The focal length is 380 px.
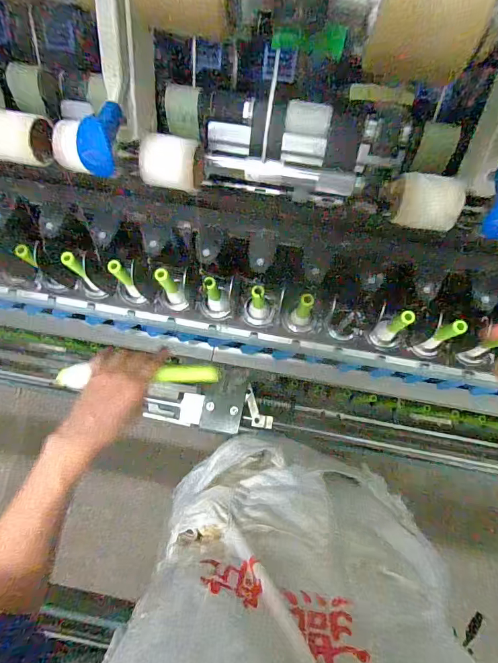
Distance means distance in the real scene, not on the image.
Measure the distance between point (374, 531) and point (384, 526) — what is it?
3.0 cm

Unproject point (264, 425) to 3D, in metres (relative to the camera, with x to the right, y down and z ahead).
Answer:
(0.038, 0.234, 0.937)

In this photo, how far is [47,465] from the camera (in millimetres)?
394

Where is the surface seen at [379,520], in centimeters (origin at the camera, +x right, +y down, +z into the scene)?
(15.2, 22.2, 43.5)

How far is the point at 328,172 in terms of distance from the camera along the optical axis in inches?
14.15

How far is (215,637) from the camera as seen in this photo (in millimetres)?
240

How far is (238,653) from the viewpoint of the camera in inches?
9.16

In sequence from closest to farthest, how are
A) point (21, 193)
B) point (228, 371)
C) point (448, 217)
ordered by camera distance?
point (448, 217), point (21, 193), point (228, 371)

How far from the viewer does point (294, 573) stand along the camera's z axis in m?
0.32

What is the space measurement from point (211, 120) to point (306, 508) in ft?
1.31

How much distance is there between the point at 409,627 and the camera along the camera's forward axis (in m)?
0.27

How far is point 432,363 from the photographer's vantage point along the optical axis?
0.60 meters

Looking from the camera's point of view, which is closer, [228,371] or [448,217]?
[448,217]

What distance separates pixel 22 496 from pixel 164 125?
0.38m

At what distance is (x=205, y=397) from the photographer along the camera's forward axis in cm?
92.2

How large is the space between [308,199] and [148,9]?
29.1cm

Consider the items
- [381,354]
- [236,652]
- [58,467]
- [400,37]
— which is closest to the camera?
[400,37]

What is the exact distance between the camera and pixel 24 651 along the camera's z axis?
317 mm

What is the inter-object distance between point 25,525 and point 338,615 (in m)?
0.30

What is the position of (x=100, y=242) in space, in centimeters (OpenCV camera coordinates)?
(-19.5, -11.6, 50.3)

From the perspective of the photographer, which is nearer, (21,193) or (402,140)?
(402,140)

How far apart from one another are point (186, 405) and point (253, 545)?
603 mm

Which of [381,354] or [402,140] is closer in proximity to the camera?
[402,140]
